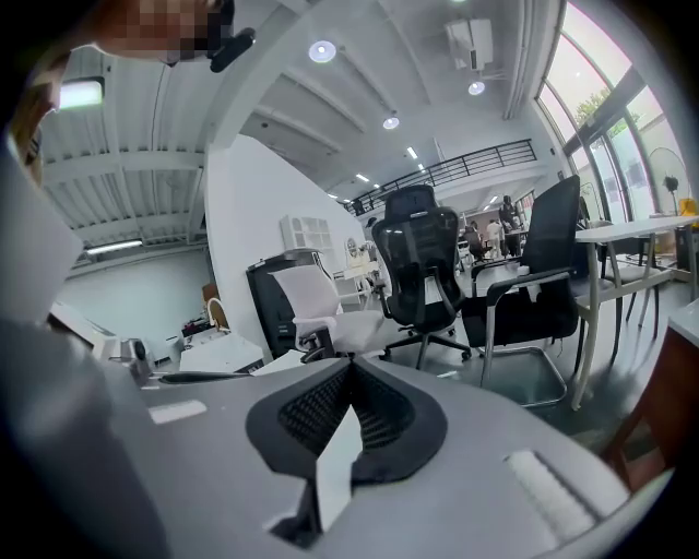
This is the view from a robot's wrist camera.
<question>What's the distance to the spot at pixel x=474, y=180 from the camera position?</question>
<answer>3943 mm.</answer>
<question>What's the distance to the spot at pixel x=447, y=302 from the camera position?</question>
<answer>871 mm.</answer>
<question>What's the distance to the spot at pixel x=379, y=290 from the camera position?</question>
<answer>1212 mm.</answer>
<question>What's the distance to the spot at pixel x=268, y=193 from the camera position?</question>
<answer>2537 mm.</answer>
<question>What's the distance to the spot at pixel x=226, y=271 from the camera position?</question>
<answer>1235 mm.</answer>
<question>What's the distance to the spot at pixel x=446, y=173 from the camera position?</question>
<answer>4398 mm.</answer>
